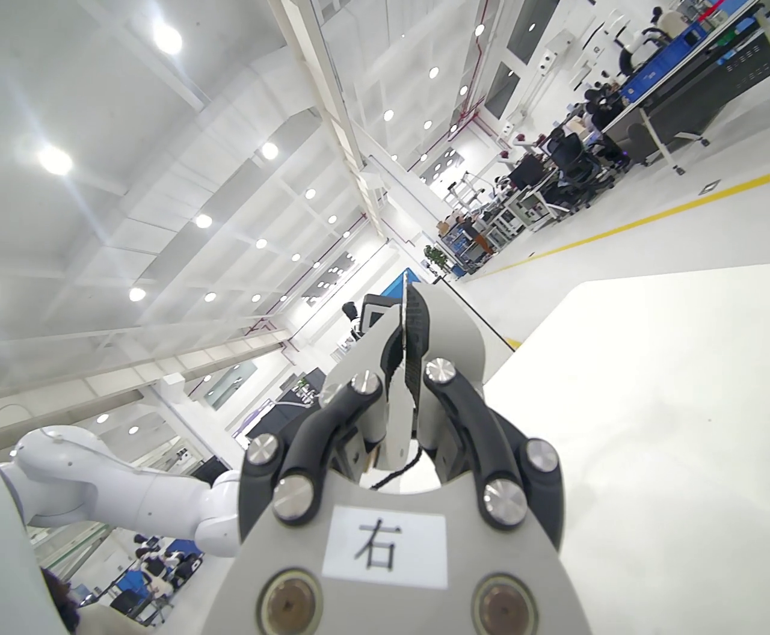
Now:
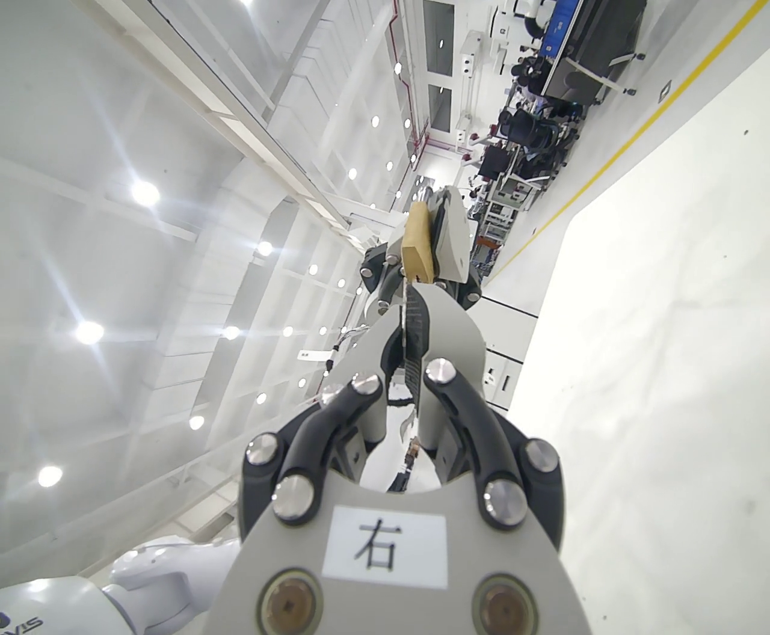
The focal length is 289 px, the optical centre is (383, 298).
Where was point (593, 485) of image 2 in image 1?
hidden
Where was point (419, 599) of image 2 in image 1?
on the gripper
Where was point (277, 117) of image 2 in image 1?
[337, 19]
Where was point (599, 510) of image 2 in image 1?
hidden
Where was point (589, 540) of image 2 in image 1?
hidden
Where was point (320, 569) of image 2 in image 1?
on the gripper
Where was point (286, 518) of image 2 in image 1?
on the gripper
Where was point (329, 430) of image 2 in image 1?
on the gripper
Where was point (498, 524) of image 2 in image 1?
on the gripper
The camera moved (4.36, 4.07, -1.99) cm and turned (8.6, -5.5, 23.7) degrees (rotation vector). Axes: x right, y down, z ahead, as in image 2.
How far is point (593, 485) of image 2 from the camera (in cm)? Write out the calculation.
Match in image 1: hidden, so can't triangulate
Estimated depth ≈ 28.3 cm
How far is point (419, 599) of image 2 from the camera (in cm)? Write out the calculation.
Match in image 1: it moves with the camera, so can't triangulate
Estimated depth ≈ 5.2 cm
